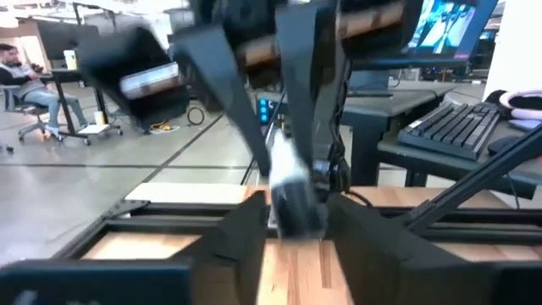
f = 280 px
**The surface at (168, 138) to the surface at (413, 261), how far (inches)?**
I'd say 158.3 inches.

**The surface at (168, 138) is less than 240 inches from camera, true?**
yes

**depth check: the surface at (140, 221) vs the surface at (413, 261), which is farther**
The more distant is the surface at (140, 221).

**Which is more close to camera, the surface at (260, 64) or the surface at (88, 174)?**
The surface at (260, 64) is nearer.

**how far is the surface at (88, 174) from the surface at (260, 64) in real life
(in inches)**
Around 127.3 inches, point to point.

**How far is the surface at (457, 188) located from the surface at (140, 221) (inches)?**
Roughly 19.9 inches.

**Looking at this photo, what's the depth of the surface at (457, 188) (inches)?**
Estimated at 15.4 inches.

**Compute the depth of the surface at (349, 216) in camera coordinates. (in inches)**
Close to 3.2 inches.

